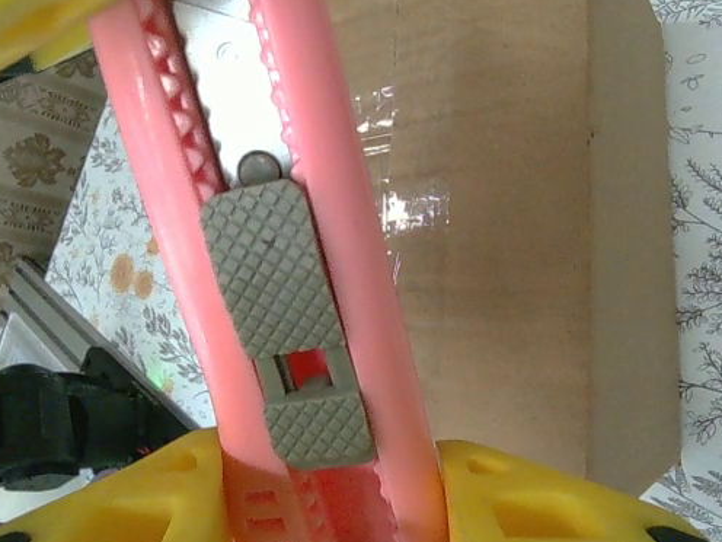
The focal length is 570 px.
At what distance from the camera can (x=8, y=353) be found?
2.224 ft

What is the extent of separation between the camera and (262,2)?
0.06m

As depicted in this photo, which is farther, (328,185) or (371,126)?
(371,126)

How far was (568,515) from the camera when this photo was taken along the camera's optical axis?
0.07m

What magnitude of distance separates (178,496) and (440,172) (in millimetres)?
145

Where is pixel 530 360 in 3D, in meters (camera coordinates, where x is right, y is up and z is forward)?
(0.049, -0.026, 0.169)

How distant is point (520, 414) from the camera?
169 millimetres

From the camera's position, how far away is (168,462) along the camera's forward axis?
0.08 metres

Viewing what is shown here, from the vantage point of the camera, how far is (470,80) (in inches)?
7.49

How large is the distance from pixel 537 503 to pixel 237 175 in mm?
56

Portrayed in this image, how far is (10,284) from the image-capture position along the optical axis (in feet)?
2.28

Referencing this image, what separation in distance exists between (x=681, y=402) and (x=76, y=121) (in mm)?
694

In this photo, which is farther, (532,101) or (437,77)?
(437,77)

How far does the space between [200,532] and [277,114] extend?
0.05 m

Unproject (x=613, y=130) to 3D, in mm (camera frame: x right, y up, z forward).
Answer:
(83, 46, 190)

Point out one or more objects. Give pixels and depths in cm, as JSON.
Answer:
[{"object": "cutter", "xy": [283, 308], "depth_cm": 7.2}]

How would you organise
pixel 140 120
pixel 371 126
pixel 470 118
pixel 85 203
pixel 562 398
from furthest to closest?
pixel 85 203, pixel 371 126, pixel 470 118, pixel 562 398, pixel 140 120

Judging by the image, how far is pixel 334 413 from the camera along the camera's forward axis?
0.08m
